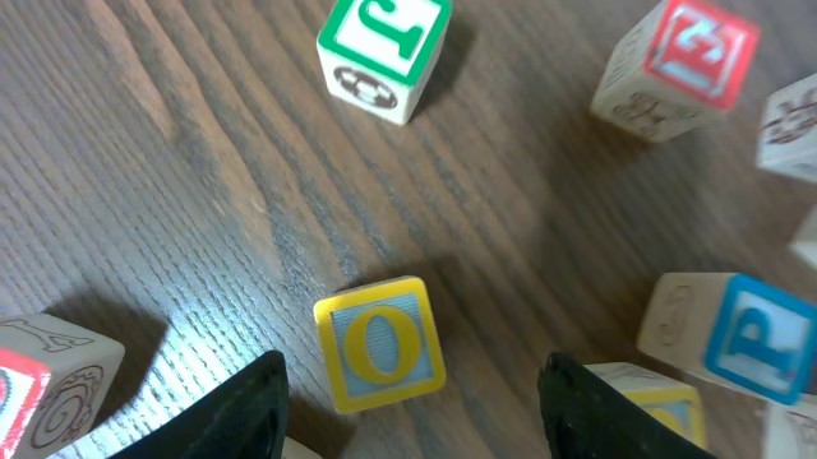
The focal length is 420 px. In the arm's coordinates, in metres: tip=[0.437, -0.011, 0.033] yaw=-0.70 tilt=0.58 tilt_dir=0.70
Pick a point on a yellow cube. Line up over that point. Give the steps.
Yellow cube: at (665, 397)
Going straight down, the gripper lands at: (402, 366)
Offset right in the image ≈ 0.072 m
Offset up in the image ≈ -0.009 m
Image right, in the arm's axes = (cos(yaw), sin(yaw)) = (cos(-0.70), sin(-0.70)) = (0.765, -0.644)
Image up, in the arm's axes = (-sin(yaw), cos(yaw)) = (0.644, 0.765)
Move = offset right · image right + offset up · image up = 0.072 · (0.765, -0.644) + (-0.009) · (0.644, 0.765) = (0.049, -0.053) m
Goal = tip + move = (0.437, -0.011) + (0.049, -0.053) = (0.486, -0.064) m
Length of the move = √(0.049² + (-0.053)²) = 0.072 m
Already lined up (within 0.02 m)? 0.072 ≥ 0.02, so no
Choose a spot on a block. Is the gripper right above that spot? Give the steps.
Block: at (375, 319)
Going straight down, the gripper lands at: (402, 366)
Offset right in the image ≈ -0.007 m
Offset up in the image ≈ 0.011 m
Image right, in the arm's axes = (cos(yaw), sin(yaw)) = (cos(-0.70), sin(-0.70)) = (0.765, -0.644)
Image up, in the arm's axes = (-sin(yaw), cos(yaw)) = (0.644, 0.765)
Move = offset right · image right + offset up · image up = -0.007 · (0.765, -0.644) + 0.011 · (0.644, 0.765) = (0.002, 0.013) m
Goal = tip + move = (0.437, -0.011) + (0.002, 0.013) = (0.439, 0.002) m
Length of the move = √(0.002² + 0.013²) = 0.013 m
Lined up (within 0.02 m)? 0.013 < 0.02, so yes
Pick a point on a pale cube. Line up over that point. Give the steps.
Pale cube: at (728, 327)
Going straight down, the gripper lands at: (402, 366)
Offset right in the image ≈ 0.091 m
Offset up in the image ≈ 0.010 m
Image right, in the arm's axes = (cos(yaw), sin(yaw)) = (cos(-0.70), sin(-0.70)) = (0.765, -0.644)
Image up, in the arm's axes = (-sin(yaw), cos(yaw)) = (0.644, 0.765)
Move = offset right · image right + offset up · image up = 0.091 · (0.765, -0.644) + 0.010 · (0.644, 0.765) = (0.076, -0.051) m
Goal = tip + move = (0.437, -0.011) + (0.076, -0.051) = (0.513, -0.062) m
Length of the move = √(0.076² + (-0.051)²) = 0.092 m
Already lined up (within 0.02 m)? 0.092 ≥ 0.02, so no
